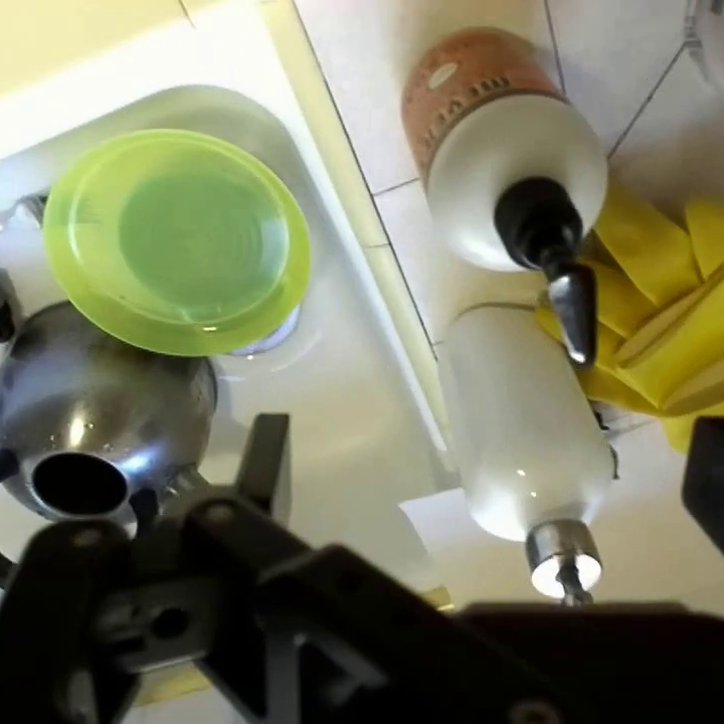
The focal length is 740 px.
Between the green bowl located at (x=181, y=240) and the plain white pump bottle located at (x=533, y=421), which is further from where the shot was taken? green bowl
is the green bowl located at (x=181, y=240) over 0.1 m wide Yes
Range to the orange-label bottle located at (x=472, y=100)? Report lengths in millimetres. 276
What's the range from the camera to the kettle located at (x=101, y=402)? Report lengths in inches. 23.0
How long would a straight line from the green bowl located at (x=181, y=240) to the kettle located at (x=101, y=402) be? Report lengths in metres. 0.148
